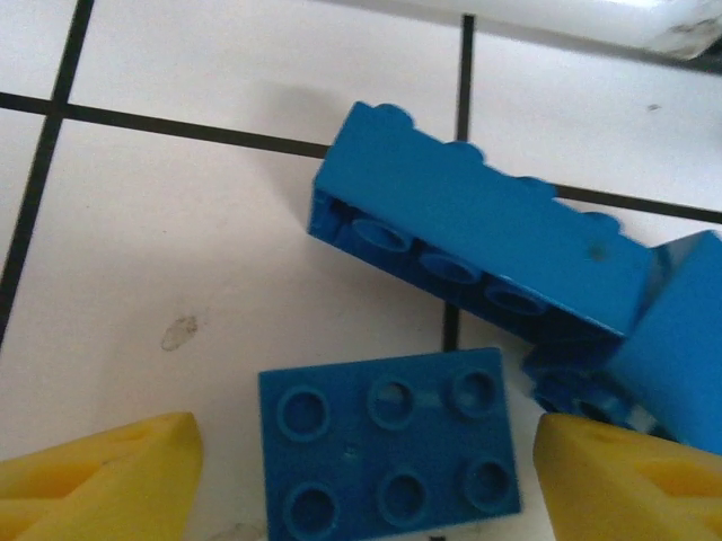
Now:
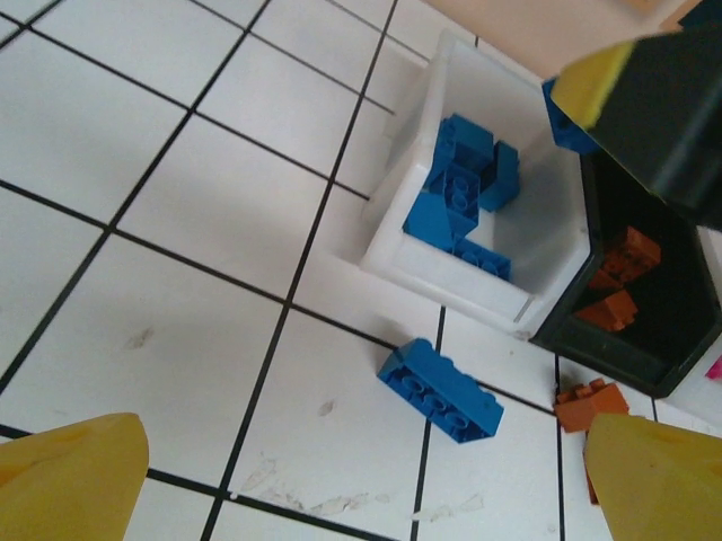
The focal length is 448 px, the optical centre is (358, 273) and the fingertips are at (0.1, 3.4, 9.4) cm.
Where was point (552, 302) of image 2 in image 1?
out of view
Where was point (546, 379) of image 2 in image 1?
out of view
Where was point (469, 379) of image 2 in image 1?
[536, 188]
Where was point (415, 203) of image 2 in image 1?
out of view
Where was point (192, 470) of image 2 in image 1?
out of view
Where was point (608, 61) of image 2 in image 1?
out of view
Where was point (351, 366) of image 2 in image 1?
[235, 225]
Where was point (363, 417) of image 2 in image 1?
[278, 334]
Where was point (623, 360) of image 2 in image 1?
out of view
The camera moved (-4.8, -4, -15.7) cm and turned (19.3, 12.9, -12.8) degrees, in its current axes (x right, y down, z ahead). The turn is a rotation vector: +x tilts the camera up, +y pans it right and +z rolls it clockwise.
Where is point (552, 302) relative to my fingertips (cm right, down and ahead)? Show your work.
Match in image 1: out of view, so can't triangulate
Depth ≈ 27.0 cm
Right of the camera = (x - centre x) × depth / focal length = (552 - 358) × 27.0 / 448 = 11.7 cm
Down from the camera = (y - centre y) × depth / focal length = (302 - 273) × 27.0 / 448 = 1.7 cm
From the fingertips = (right, down, depth) - fingertips = (11.7, 1.7, 27.0) - (0.1, 3.4, 9.4) = (11.6, -1.7, 17.6) cm
Between the fingers? no
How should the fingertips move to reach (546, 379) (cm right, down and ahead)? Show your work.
Match in image 1: out of view, so can't triangulate
Depth ≈ 31.1 cm
Right of the camera = (x - centre x) × depth / focal length = (546 - 358) × 31.1 / 448 = 13.1 cm
Down from the camera = (y - centre y) × depth / focal length = (379 - 273) × 31.1 / 448 = 7.4 cm
From the fingertips = (right, down, depth) - fingertips = (13.1, 7.4, 31.1) - (0.1, 3.4, 9.4) = (13.0, 4.0, 21.7) cm
Between the fingers? no
